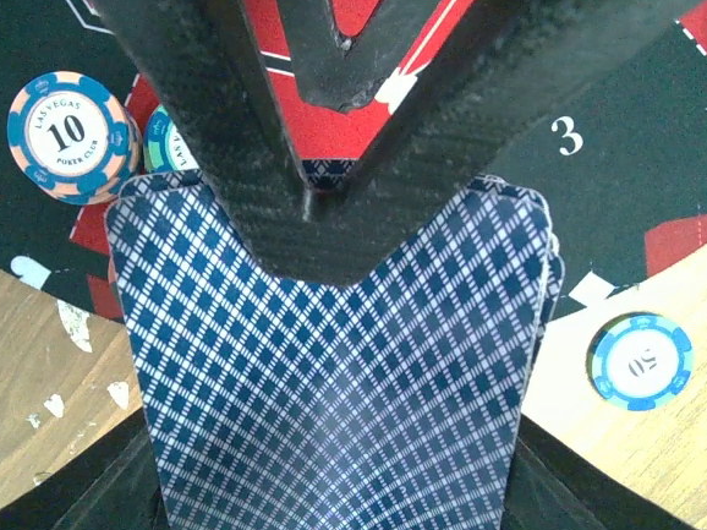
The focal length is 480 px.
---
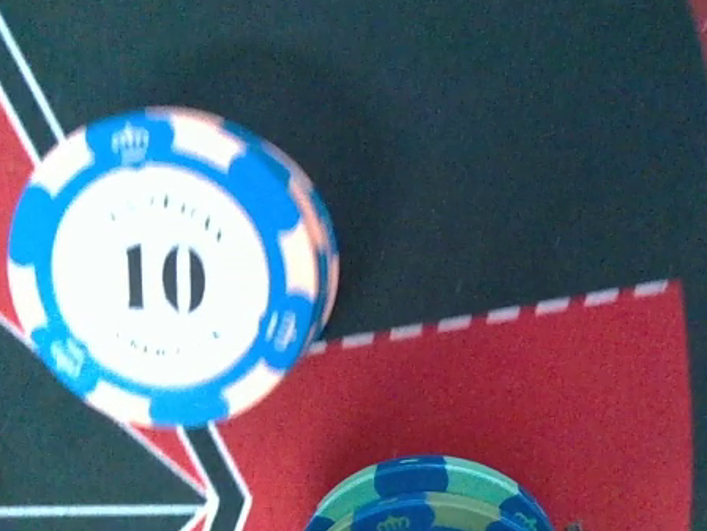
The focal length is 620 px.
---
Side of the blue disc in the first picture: right.
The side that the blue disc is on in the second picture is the left.
